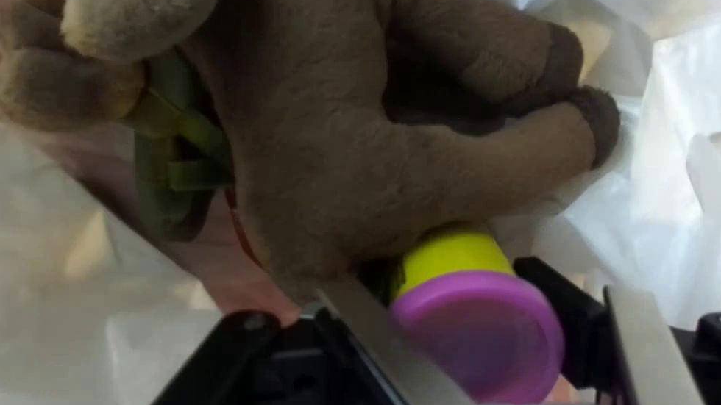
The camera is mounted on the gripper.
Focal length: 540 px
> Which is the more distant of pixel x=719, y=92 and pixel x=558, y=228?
Pixel x=558, y=228
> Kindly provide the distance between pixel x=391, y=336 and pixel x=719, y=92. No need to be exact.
~13 cm
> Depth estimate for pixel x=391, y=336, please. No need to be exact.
~11 cm
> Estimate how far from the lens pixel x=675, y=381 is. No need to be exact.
~9 cm
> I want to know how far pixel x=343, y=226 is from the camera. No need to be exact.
~13 cm
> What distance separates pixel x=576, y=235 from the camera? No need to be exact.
~19 cm
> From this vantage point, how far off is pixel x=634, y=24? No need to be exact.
~17 cm
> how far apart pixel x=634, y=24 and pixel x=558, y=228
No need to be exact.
~7 cm
